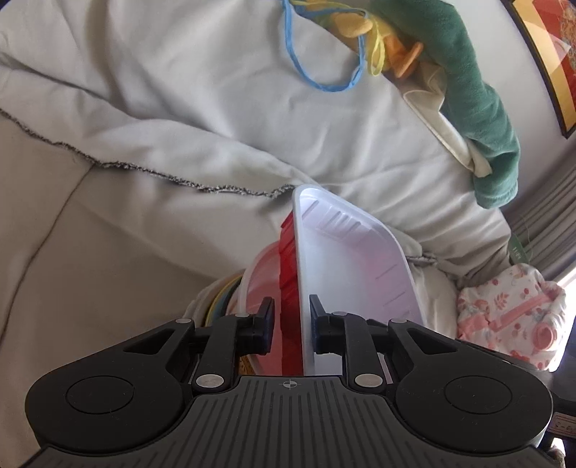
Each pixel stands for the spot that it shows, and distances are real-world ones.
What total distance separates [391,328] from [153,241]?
0.871ft

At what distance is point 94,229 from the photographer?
9.63 inches

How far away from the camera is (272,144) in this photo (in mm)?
458

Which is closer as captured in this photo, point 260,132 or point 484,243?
point 260,132

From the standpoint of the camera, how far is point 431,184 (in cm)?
55.1

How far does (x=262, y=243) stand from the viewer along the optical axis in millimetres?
366

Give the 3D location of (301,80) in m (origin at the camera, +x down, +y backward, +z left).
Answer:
(-0.256, -0.383, -0.021)

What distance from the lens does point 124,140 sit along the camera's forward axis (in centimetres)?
31.6

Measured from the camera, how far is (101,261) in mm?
229

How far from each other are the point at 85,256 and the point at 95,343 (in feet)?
0.306

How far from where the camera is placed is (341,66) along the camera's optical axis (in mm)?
374

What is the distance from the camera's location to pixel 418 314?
175mm

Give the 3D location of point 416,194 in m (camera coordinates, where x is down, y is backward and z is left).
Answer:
(-0.100, -0.567, -0.294)

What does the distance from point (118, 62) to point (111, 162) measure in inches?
6.75

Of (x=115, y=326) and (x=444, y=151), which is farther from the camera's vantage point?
(x=444, y=151)

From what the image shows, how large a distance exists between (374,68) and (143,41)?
37.1 cm
